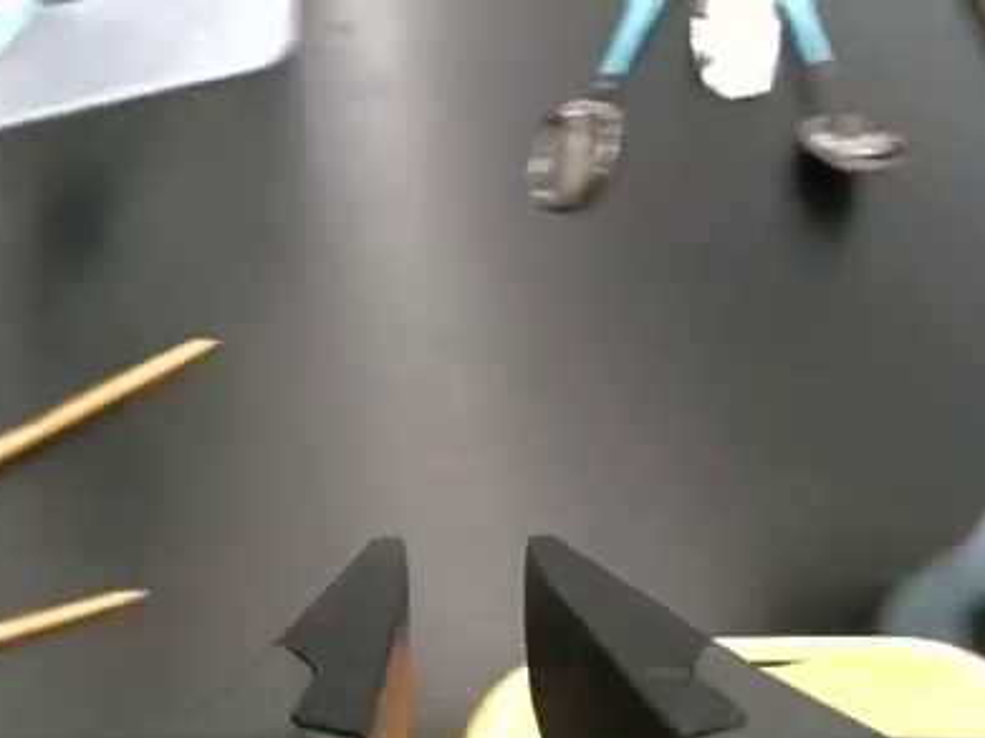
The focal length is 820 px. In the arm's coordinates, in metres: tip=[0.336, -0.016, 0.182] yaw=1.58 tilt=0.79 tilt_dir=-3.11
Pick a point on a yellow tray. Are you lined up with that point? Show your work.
Yellow tray: at (910, 686)
Going straight down, the gripper lands at: (428, 734)
Error right in the picture ~ 0.124 m
Error up in the picture ~ 0.005 m
Picture right, in the arm's axes = (cos(yaw), sin(yaw)) = (cos(1.58), sin(1.58)) = (-0.009, 1.000)
Picture up, in the arm's axes = (-sin(yaw), cos(yaw)) = (-1.000, -0.009)
Move = error right * picture right + error up * picture up = 0.124 * (-0.009, 1.000) + 0.005 * (-1.000, -0.009) = (-0.006, 0.124) m
Target = tip + move = (0.336, -0.016) + (-0.006, 0.124) = (0.330, 0.108) m
Length of the move = sqrt((-0.006)**2 + 0.124**2) = 0.124 m
Lined up (within 0.02 m)? 0.124 >= 0.02, so no
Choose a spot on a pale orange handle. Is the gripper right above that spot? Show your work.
Pale orange handle: at (137, 377)
Going straight down, the gripper lands at: (428, 734)
Error right in the picture ~ -0.113 m
Error up in the picture ~ 0.134 m
Picture right, in the arm's axes = (cos(yaw), sin(yaw)) = (cos(1.58), sin(1.58)) = (-0.009, 1.000)
Picture up, in the arm's axes = (-sin(yaw), cos(yaw)) = (-1.000, -0.009)
Move = error right * picture right + error up * picture up = -0.113 * (-0.009, 1.000) + 0.134 * (-1.000, -0.009) = (-0.133, -0.114) m
Target = tip + move = (0.336, -0.016) + (-0.133, -0.114) = (0.203, -0.130) m
Length of the move = sqrt((-0.133)**2 + (-0.114)**2) = 0.175 m
Lined up (within 0.02 m)? 0.175 >= 0.02, so no
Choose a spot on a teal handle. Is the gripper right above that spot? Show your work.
Teal handle: at (614, 61)
Going straight down, the gripper lands at: (428, 734)
Error right in the picture ~ 0.095 m
Error up in the picture ~ 0.301 m
Picture right, in the arm's axes = (cos(yaw), sin(yaw)) = (cos(1.58), sin(1.58)) = (-0.009, 1.000)
Picture up, in the arm's axes = (-sin(yaw), cos(yaw)) = (-1.000, -0.009)
Move = error right * picture right + error up * picture up = 0.095 * (-0.009, 1.000) + 0.301 * (-1.000, -0.009) = (-0.302, 0.092) m
Target = tip + move = (0.336, -0.016) + (-0.302, 0.092) = (0.034, 0.076) m
Length of the move = sqrt((-0.302)**2 + 0.092**2) = 0.316 m
Lined up (within 0.02 m)? 0.316 >= 0.02, so no
